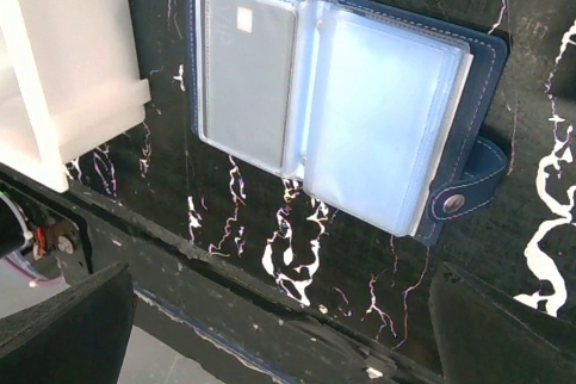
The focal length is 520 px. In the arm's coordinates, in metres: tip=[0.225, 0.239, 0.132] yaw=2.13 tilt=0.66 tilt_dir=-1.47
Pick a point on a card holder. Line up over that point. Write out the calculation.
Card holder: pixel (333, 82)
Going straight down, the gripper lands at: (416, 136)
Gap right in the image ≈ -0.041 m
Gap up in the image ≈ 0.015 m
Image right, in the arm's axes = (cos(yaw), sin(yaw)) = (cos(2.13), sin(2.13)) = (-0.531, 0.848)
Image up, in the arm's axes = (-sin(yaw), cos(yaw)) = (-0.848, -0.531)
Move = gap right × image right + gap up × image up = -0.041 × (-0.531, 0.848) + 0.015 × (-0.848, -0.531) = (0.009, -0.043) m
Target = tip + move = (0.225, 0.239) + (0.009, -0.043) = (0.234, 0.196) m
Distance to move = √(0.009² + (-0.043)²) = 0.044 m
Lined up before the move (within 0.02 m)? 0.044 ≥ 0.02, so no
